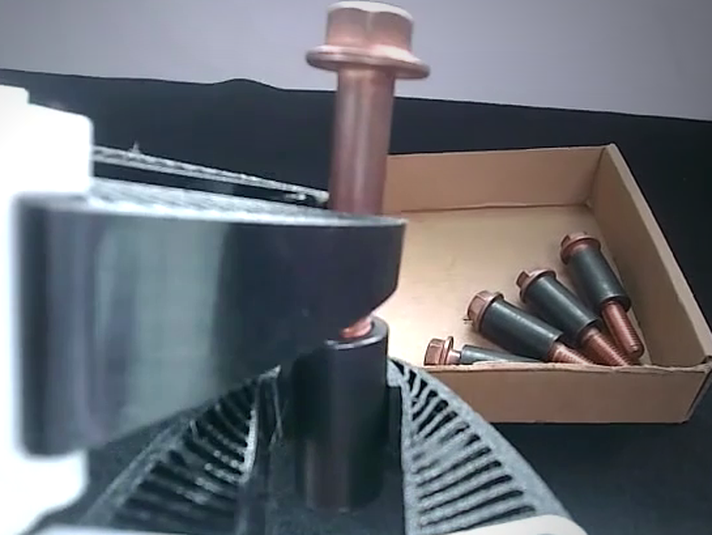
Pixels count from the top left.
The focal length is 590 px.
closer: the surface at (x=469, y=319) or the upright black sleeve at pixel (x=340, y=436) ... the upright black sleeve at pixel (x=340, y=436)
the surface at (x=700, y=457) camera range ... 24.3 cm
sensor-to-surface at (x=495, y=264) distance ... 33.1 cm
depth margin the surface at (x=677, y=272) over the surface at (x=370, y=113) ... 15.8 cm
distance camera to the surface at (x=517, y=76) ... 43.8 cm
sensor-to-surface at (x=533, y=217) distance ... 35.7 cm
